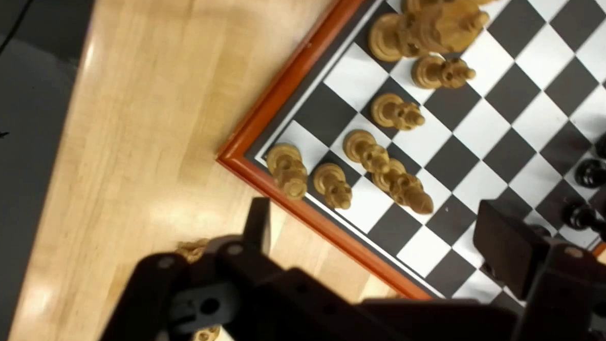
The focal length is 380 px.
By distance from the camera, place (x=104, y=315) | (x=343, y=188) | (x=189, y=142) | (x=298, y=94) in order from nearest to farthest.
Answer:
(x=343, y=188) → (x=298, y=94) → (x=189, y=142) → (x=104, y=315)

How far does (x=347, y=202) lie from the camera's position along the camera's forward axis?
0.282 meters

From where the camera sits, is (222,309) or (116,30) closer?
(222,309)

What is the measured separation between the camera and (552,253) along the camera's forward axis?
0.377 ft

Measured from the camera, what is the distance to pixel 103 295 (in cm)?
36.4

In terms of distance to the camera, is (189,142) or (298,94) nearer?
(298,94)

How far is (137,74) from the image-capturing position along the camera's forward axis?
12.63 inches

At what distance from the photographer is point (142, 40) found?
12.35 inches

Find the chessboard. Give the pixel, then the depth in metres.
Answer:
(332, 236), 0.353 metres

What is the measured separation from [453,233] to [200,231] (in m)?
0.242

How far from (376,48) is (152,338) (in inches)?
10.61

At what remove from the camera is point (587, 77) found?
33.5cm

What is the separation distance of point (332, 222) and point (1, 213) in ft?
4.887

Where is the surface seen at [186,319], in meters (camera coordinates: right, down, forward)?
(-0.034, 0.043, 0.109)

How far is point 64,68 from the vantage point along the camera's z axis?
125.3cm

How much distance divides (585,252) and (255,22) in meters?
0.280

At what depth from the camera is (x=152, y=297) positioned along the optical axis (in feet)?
0.301

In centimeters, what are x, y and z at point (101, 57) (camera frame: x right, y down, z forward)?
(-16.7, -9.4, 31.4)

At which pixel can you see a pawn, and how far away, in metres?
(333, 187), 0.298 metres
